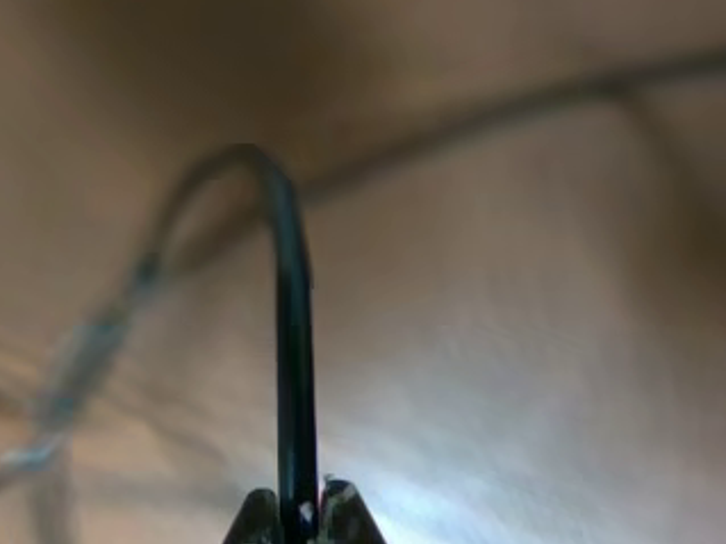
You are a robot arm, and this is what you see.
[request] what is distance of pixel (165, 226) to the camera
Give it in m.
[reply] 0.239m
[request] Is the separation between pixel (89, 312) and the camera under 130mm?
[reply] no
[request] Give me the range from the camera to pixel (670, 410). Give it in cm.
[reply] 18.2cm
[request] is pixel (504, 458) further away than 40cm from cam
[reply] no
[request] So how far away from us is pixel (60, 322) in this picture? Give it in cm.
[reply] 25.1cm
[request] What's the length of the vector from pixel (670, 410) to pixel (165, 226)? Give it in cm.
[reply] 15.6cm
